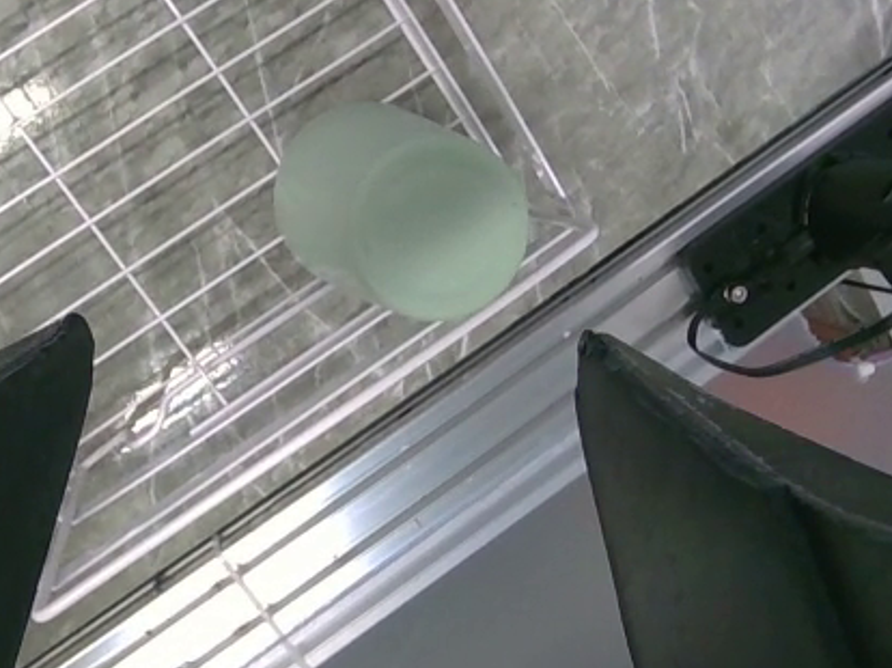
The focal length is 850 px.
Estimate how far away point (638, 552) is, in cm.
11.6
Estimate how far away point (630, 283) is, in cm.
48.1
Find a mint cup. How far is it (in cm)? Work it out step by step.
Location: (401, 210)
Edge pixels: (360, 298), (439, 125)
Size in the image = √((439 − 360)² + (298 − 125)²) = 190 px
Actual size ≈ 6.2 cm
Distance from the camera = focal length × actual size / size in the image = 850 × 6.2 / 190 = 27.7 cm
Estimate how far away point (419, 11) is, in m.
0.438
